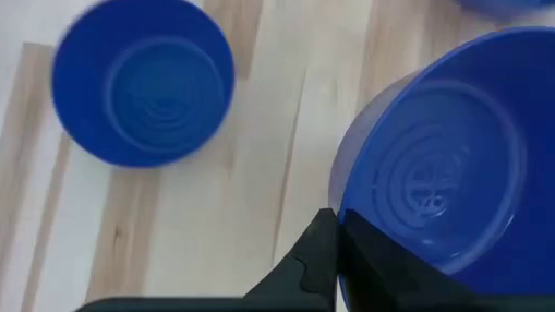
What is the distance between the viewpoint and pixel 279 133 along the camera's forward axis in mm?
272

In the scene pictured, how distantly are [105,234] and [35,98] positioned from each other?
11.5 centimetres

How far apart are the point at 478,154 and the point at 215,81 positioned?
0.636 feet

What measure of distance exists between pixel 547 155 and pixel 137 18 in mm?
262

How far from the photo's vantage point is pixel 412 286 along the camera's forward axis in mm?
60

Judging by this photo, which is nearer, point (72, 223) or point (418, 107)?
point (418, 107)

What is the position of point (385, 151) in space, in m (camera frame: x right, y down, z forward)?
(0.043, -0.002, 0.137)

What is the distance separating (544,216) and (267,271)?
18.0 cm

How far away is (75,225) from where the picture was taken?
267mm

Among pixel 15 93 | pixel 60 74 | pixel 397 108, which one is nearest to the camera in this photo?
pixel 397 108

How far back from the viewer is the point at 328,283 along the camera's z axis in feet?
0.205

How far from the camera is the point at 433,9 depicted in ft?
0.923

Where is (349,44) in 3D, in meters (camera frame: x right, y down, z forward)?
(0.057, -0.089, 0.279)

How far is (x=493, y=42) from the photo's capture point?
0.109 m

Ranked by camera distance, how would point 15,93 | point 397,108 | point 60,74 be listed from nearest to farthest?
point 397,108, point 60,74, point 15,93

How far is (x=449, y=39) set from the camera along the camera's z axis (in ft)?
0.911

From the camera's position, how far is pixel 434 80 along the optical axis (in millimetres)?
131

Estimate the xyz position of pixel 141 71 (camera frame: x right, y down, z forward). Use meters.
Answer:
(-0.103, -0.064, 0.278)

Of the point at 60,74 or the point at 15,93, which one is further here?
the point at 15,93

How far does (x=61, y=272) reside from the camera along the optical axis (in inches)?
10.35

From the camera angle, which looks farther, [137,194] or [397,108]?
[137,194]

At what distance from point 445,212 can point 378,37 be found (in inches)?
7.04

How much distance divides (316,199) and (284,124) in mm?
61
